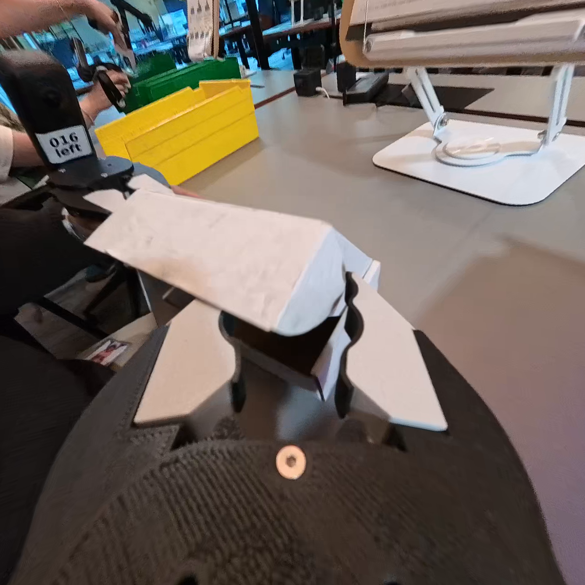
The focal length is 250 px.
[INFO] nearest pick (the spot at column 274, row 71, the yellow bin at column 189, row 126): the yellow bin at column 189, row 126
[INFO] the spot at column 435, row 155 z-depth: 0.356m
[INFO] the spot at column 151, row 49 observed depth: 3.770m
